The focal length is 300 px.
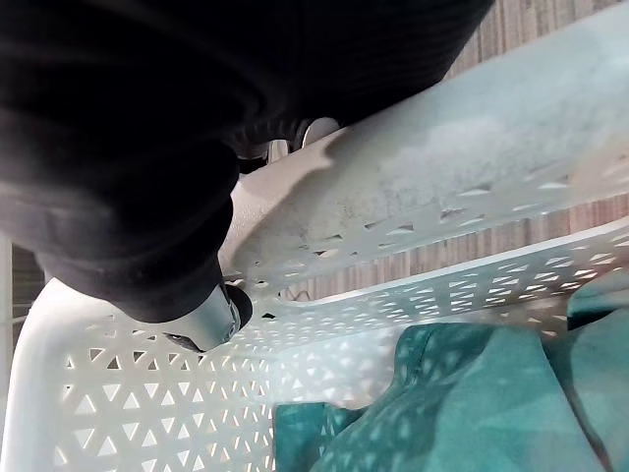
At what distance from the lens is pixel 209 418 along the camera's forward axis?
0.209m

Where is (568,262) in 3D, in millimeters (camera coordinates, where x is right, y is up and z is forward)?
(129, -7, 145)

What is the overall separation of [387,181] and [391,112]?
0.016 meters

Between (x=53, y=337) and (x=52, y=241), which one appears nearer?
(x=52, y=241)

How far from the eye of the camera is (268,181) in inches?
3.22

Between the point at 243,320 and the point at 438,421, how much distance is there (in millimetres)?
107

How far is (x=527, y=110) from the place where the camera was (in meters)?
0.061

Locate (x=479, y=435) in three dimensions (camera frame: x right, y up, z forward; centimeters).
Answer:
(7.7, -8.3, 13.2)

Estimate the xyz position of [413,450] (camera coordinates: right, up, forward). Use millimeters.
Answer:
(51, -98, 143)

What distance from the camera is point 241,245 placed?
94 mm

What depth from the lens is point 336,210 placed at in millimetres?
82

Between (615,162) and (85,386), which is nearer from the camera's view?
(615,162)

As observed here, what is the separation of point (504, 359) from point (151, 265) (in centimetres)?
16.3

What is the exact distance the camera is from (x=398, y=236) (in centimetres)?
9.3

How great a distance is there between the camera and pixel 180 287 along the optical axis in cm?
6.8

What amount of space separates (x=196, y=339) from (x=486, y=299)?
178 millimetres

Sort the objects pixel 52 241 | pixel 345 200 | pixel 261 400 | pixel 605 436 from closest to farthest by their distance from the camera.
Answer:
1. pixel 52 241
2. pixel 345 200
3. pixel 605 436
4. pixel 261 400

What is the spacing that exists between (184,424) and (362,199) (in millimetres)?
191

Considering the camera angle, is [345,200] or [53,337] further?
[53,337]

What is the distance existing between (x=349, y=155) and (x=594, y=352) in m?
0.146

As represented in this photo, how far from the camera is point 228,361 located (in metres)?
0.234

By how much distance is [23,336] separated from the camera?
11.9cm

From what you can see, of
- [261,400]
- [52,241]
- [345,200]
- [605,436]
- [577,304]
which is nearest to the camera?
[52,241]
